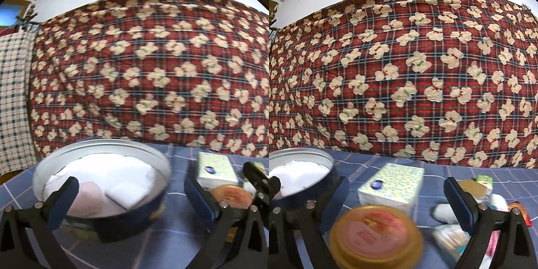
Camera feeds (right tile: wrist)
Comparing the surface at (345, 113) and the surface at (447, 57), the smaller distance from the camera belongs to the surface at (447, 57).
The distance from the camera to the surface at (481, 117) is 399 mm.
Given the gold round lid at (376, 235) and the tissue pack at (392, 185), the farther one from the lens is the tissue pack.
The distance from the tissue pack at (392, 185) to the gold round lid at (376, 235) is 107 mm.
The depth at the surface at (478, 212) is 63 mm.
In camera coordinates, the surface at (399, 31) has a depth of 370 mm.
From the lens, the surface at (339, 164) is about 389 mm away.
Looking through the camera, the surface at (440, 137) is about 430 mm away.
